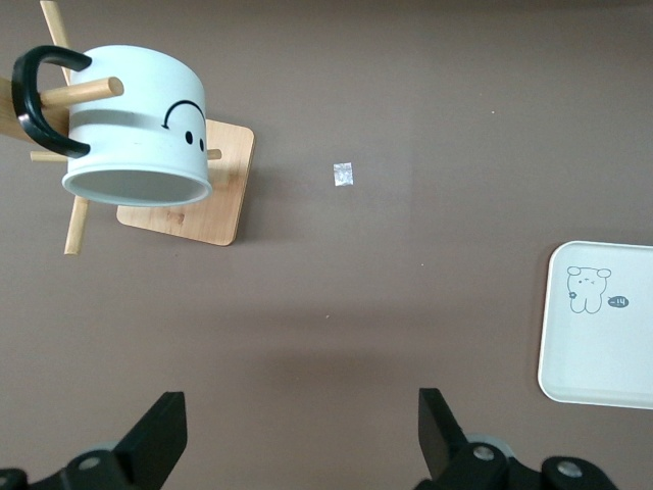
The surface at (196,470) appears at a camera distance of 0.552 metres.
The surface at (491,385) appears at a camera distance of 0.541 metres.
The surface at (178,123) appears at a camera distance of 0.261 metres.
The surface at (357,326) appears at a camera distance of 0.540 metres.
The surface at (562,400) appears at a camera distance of 0.534 metres.
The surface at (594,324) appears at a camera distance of 0.532 metres.
